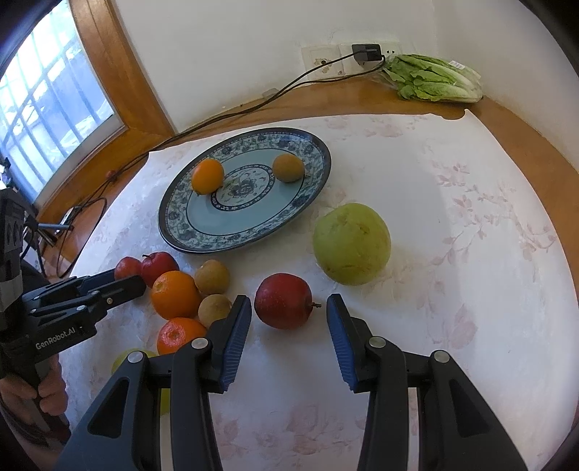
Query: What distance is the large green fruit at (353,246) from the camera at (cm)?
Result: 10.6cm
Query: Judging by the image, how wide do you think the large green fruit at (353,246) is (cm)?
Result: 4.2cm
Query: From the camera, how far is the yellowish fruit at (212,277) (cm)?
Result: 13.7cm
